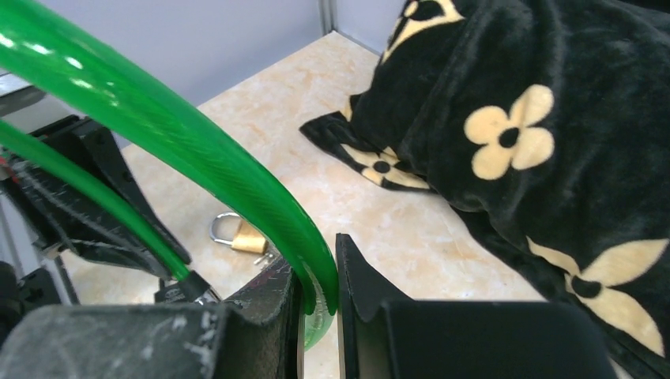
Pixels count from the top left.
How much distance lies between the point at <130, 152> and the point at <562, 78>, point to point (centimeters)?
Around 69cm

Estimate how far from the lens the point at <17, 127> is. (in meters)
Around 0.20m

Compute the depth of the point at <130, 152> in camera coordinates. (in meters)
Around 0.64m

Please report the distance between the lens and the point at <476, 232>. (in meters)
Around 0.49m

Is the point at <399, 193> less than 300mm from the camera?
No

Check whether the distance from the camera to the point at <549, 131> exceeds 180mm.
Yes

